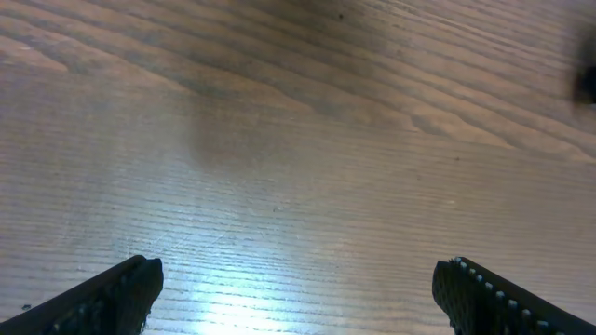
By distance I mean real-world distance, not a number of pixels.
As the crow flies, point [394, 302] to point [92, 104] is 0.265 metres.
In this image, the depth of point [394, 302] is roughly 0.248 metres.
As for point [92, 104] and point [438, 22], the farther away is point [438, 22].
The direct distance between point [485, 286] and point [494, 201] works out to 0.223 metres.
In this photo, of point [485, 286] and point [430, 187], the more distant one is point [430, 187].
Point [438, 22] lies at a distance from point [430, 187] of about 0.132 metres.
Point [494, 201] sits 0.262 metres from the camera.
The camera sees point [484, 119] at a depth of 0.254 metres.
